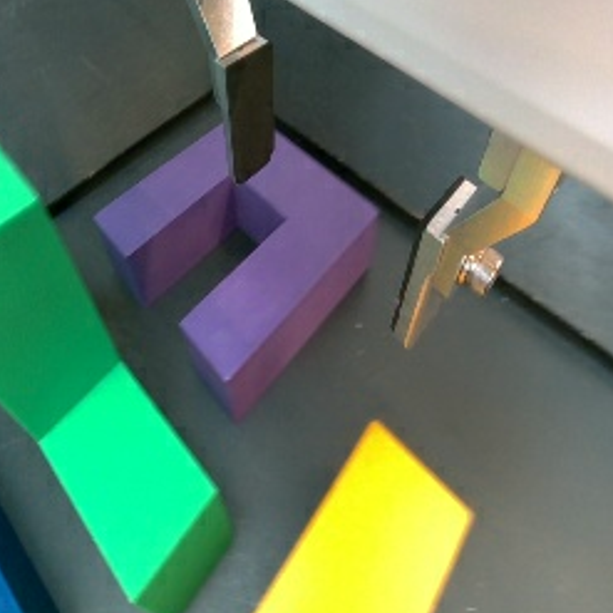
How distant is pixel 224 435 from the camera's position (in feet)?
0.553

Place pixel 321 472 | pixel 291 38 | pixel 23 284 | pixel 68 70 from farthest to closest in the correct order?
pixel 291 38 > pixel 68 70 > pixel 321 472 > pixel 23 284

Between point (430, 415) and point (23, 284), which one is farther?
point (430, 415)

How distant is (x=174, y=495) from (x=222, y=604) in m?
0.048

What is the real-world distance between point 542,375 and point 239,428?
0.146m

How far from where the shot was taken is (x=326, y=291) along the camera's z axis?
0.185 metres

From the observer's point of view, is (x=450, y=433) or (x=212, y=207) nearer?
(x=450, y=433)

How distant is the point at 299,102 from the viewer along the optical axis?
258mm

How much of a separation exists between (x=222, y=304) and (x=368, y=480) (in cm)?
8.0

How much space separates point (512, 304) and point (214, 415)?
0.160m

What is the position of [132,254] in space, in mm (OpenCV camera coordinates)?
(-80, -18, 176)

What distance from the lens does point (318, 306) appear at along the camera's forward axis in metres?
0.186

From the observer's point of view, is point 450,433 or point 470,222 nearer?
point 470,222

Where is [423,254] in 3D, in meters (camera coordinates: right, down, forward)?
(0.034, -0.011, 0.113)

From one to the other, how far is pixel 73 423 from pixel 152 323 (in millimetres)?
76

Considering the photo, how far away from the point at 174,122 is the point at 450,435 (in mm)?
233

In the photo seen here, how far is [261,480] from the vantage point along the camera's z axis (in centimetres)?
16.0

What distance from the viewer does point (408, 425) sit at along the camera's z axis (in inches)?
6.85

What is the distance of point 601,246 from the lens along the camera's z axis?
0.616ft

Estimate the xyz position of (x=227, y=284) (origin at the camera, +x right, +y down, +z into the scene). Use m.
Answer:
(-0.035, -0.007, 0.169)

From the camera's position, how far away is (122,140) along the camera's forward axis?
245mm

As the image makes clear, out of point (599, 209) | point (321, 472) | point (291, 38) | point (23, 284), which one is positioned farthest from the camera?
point (291, 38)

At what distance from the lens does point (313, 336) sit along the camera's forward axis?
0.194 m
